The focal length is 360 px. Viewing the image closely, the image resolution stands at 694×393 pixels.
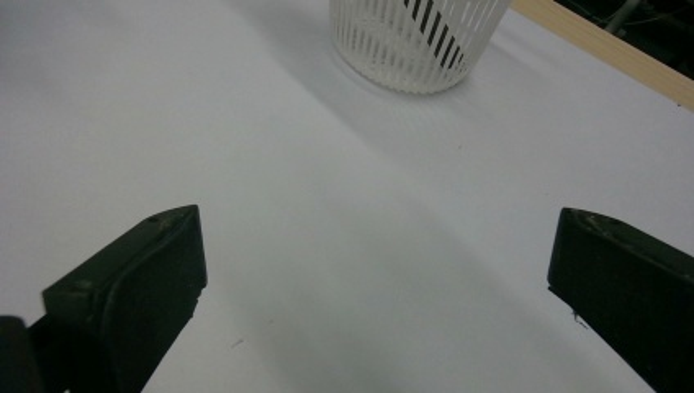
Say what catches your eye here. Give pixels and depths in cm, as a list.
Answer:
- basket (413, 38): 23.5 cm

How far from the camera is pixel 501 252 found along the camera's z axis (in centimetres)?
21.6

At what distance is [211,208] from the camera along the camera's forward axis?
0.22m

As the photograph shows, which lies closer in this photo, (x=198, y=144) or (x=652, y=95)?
(x=198, y=144)

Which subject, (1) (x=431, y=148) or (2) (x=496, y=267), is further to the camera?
(1) (x=431, y=148)

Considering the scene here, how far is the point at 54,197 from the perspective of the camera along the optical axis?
0.21 metres

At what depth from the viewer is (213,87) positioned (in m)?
0.27

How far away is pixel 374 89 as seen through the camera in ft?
0.92

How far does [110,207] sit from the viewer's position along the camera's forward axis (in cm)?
21.1

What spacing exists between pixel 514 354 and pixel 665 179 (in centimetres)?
18.6

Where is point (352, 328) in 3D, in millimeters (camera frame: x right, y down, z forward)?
(3, 70, 187)

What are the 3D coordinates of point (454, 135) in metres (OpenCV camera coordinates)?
(0.079, -0.045, 0.262)

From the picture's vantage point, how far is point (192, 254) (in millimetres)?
81

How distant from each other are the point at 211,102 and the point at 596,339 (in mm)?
286

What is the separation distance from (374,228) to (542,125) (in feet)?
0.54

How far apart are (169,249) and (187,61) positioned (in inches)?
10.05

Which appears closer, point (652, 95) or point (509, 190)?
point (509, 190)

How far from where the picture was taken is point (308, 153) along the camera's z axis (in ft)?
0.80
